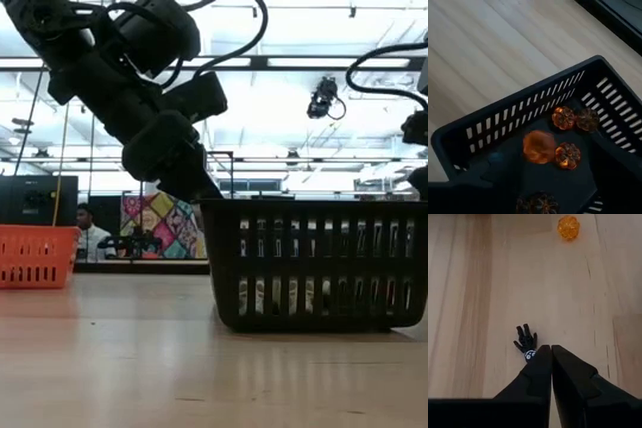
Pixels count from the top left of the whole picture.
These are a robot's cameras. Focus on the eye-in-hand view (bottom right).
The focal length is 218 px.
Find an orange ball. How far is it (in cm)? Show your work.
Pixel: (568, 227)
Edge pixels: (566, 240), (571, 215)
Size in the image = √((571 − 566)² + (240 − 215)²) = 25 px
Real size ≈ 2.5 cm
Depth = focal length × real size / size in the image = 218 × 2.5 / 25 = 21.8 cm
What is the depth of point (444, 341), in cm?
20.0
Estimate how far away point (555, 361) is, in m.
0.088
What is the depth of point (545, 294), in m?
0.203
